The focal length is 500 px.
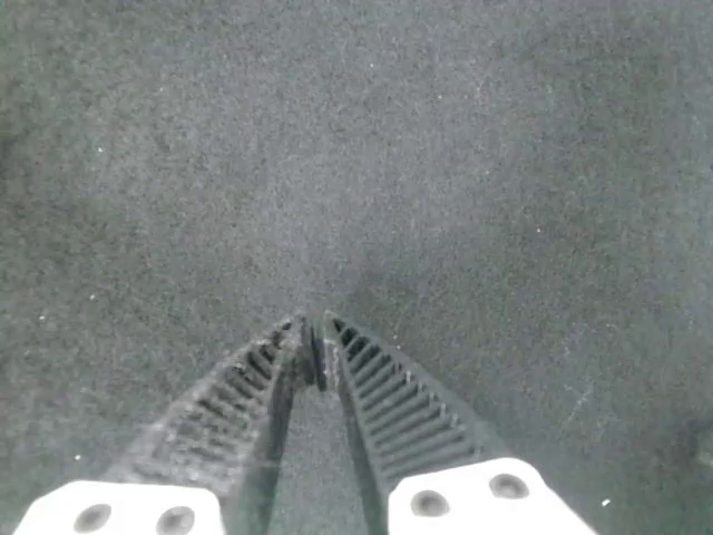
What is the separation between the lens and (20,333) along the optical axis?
16.0cm

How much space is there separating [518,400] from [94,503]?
0.431 ft

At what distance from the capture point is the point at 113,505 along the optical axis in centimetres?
7.5

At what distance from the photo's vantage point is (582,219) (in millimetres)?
172

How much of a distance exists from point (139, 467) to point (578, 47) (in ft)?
0.598

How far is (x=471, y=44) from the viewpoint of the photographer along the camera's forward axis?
17.4 centimetres

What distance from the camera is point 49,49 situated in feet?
0.548

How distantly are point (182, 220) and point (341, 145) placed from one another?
2.28 inches

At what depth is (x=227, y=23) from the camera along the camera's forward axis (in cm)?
17.1

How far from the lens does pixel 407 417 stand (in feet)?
0.317

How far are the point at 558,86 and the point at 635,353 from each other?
0.094 metres

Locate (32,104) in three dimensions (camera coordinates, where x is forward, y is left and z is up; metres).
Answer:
(0.165, 0.104, 0.051)

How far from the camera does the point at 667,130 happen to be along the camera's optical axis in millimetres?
176

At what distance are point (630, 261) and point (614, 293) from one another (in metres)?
0.012

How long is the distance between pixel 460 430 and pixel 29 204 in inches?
5.92

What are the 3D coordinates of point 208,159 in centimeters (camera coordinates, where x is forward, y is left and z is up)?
(16.7, 4.7, 3.3)

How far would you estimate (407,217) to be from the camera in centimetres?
16.9

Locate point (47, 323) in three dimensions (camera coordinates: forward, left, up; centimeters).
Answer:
(16.1, 9.6, -2.0)
